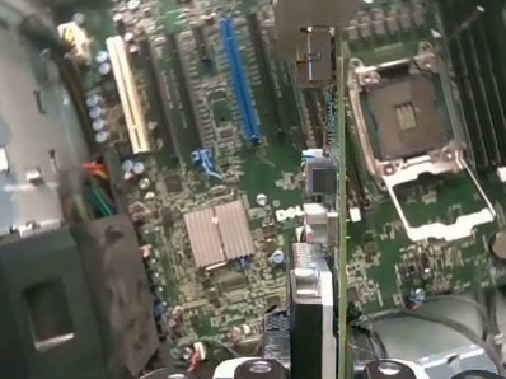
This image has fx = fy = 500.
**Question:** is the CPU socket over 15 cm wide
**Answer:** no

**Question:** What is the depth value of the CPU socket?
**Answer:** 38.0 cm

